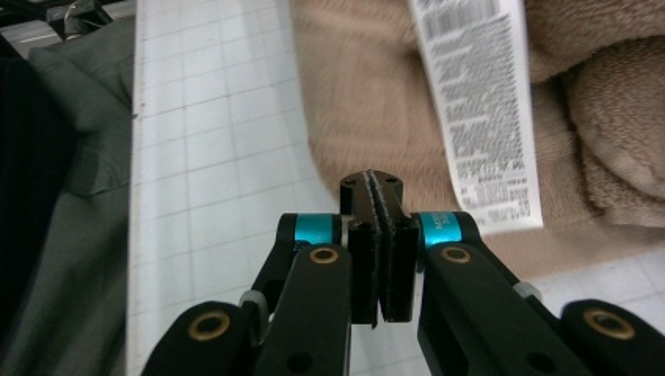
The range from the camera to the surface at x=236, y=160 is 16 cm.
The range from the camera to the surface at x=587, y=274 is 12 cm.
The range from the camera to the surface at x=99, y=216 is 23 cm.
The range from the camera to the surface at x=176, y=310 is 13 cm.
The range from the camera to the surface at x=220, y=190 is 15 cm.
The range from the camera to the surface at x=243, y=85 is 18 cm.
